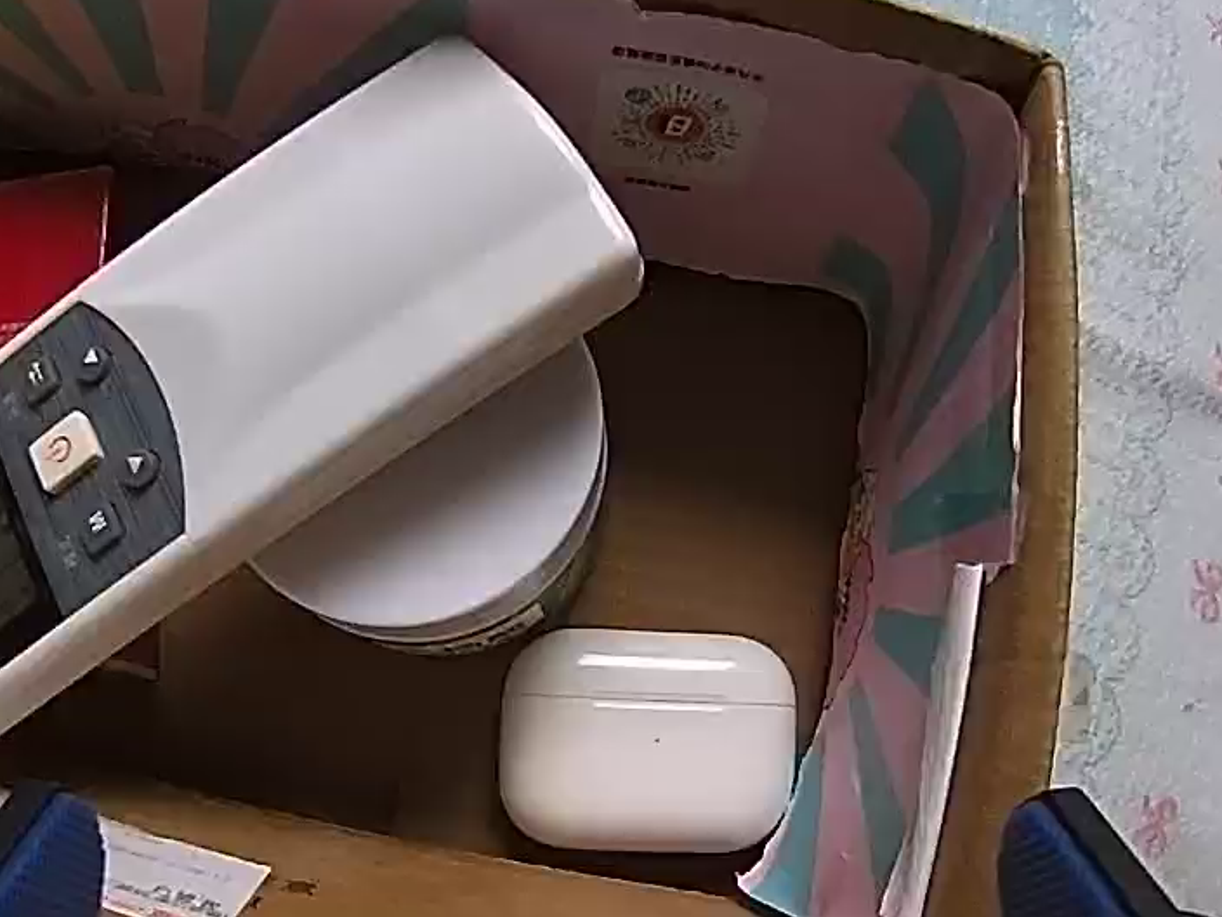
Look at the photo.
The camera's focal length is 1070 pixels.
[request] Pretend the robot grabs the open cardboard box seen at (x=1044, y=525) and brings it to the white jar seen at (x=471, y=525). Does the gripper carry it left or right in the frame?
[reply] Left
[request] Is it left or right that the white remote seen at (x=264, y=388) needs to move in order to be horizontally centred in the image?
[reply] Right
[request] Horizontal direction for moving the open cardboard box seen at (x=1044, y=525) to the white earbud case seen at (x=646, y=732)? (left/right)
[reply] Left
[request] Seen from the camera, does the open cardboard box seen at (x=1044, y=525) have to move closer or farther to get over to the red box seen at (x=21, y=238)?
[reply] Farther
[request] From the camera's view, to reach the red box seen at (x=21, y=238), which way must the white jar seen at (x=471, y=525) travel horizontally?
[reply] Left
[request] Can you tell me if the white earbud case seen at (x=646, y=732) is narrow enough for a gripper that opens to 29 millimetres?
[reply] No
[request] in the photo, does the white jar seen at (x=471, y=525) have to go down or up to get to the white earbud case seen at (x=646, y=732)?
[reply] Down
